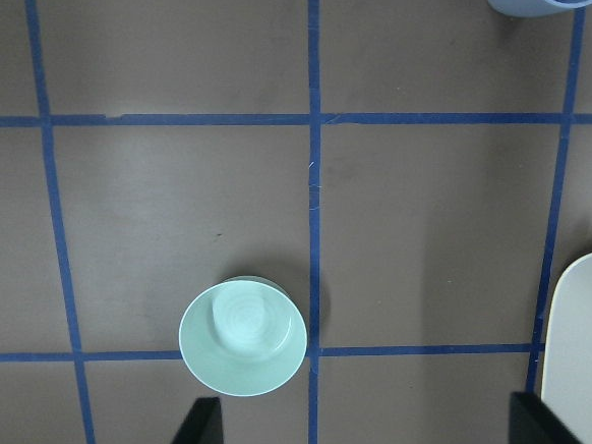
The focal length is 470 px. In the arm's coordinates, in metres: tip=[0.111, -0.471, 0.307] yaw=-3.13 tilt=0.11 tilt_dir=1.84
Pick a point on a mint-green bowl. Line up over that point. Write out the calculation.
Mint-green bowl: pixel (242, 335)
Going straight down, the gripper lands at: (331, 230)
Gap right in the image ≈ -0.093 m
Gap up in the image ≈ -0.110 m
Image right, in the arm's axes = (cos(yaw), sin(yaw)) = (cos(-3.13), sin(-3.13)) = (-1.000, -0.012)
Image up, in the arm's axes = (-sin(yaw), cos(yaw)) = (0.012, -1.000)
Move = gap right · image right + gap up · image up = -0.093 · (-1.000, -0.012) + (-0.110) · (0.012, -1.000) = (0.092, 0.111) m
Target = tip + move = (0.111, -0.471) + (0.092, 0.111) = (0.203, -0.360) m
Length of the move = √(0.092² + 0.111²) = 0.144 m
Lined up before moving (within 0.02 m)? 0.144 ≥ 0.02, so no
